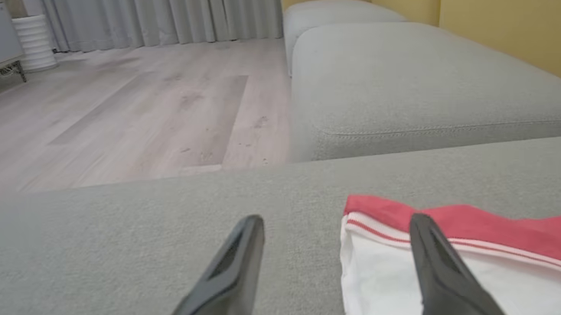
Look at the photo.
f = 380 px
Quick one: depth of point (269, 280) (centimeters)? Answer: 23.2cm
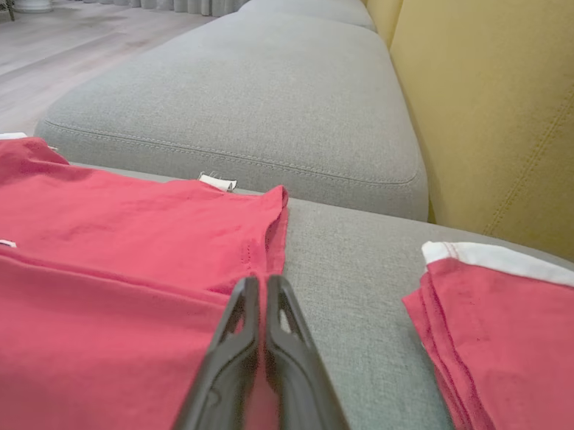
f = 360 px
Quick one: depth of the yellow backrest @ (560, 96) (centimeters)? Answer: 36.8cm
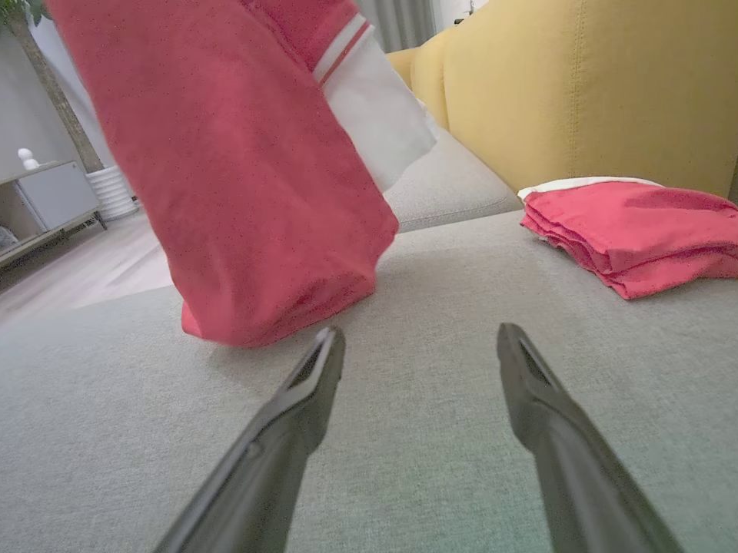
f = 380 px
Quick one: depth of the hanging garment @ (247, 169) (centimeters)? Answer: 25.2cm
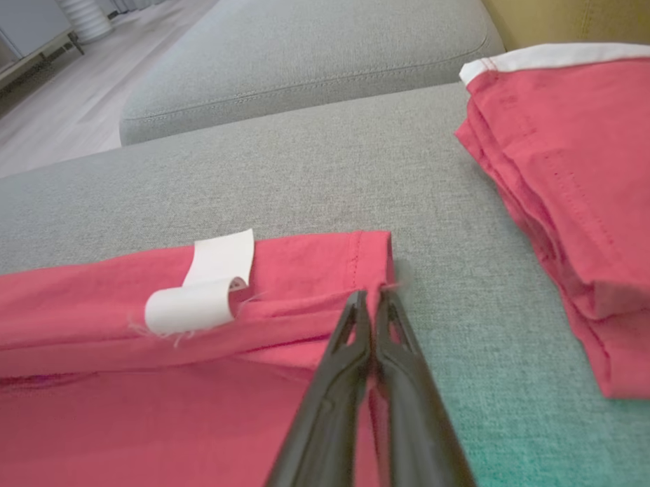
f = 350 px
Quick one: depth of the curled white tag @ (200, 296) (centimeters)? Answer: 11.0cm
